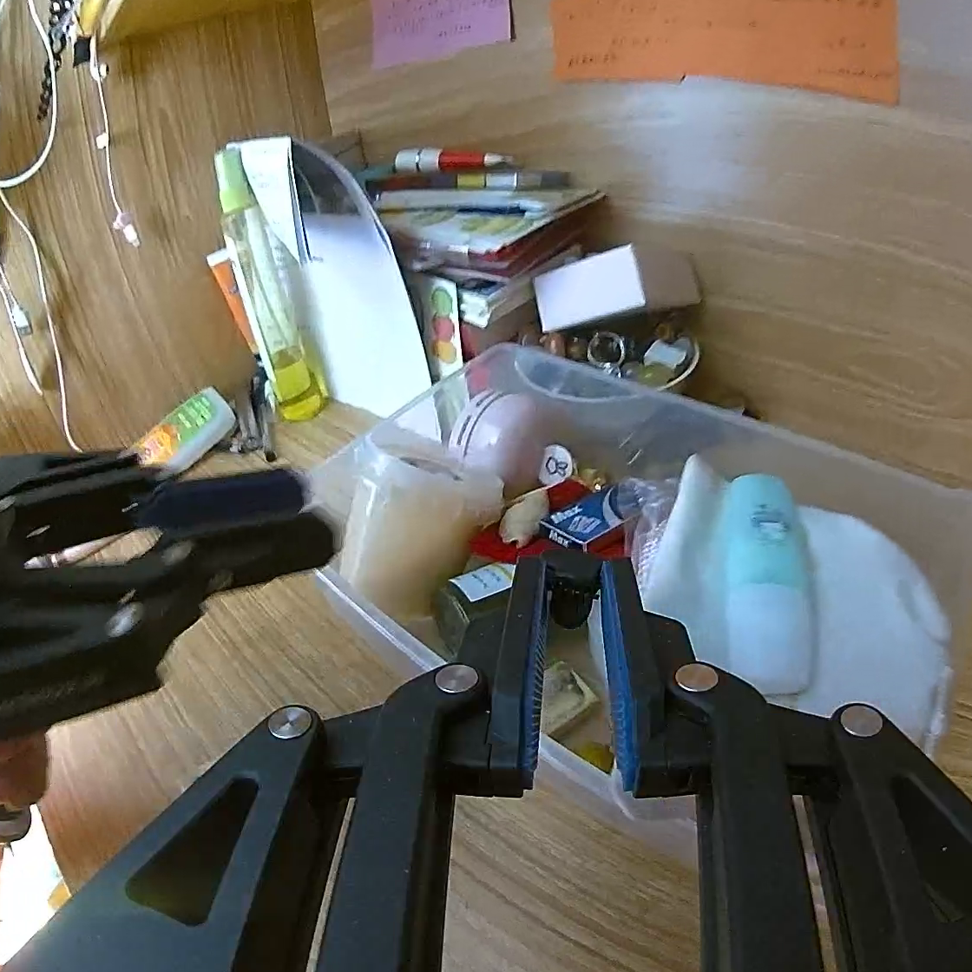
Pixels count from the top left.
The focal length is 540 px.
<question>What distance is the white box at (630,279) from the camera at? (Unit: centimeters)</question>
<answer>Maybe 26.9 centimeters.</answer>
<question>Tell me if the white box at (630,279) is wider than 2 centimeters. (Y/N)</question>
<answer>Y</answer>
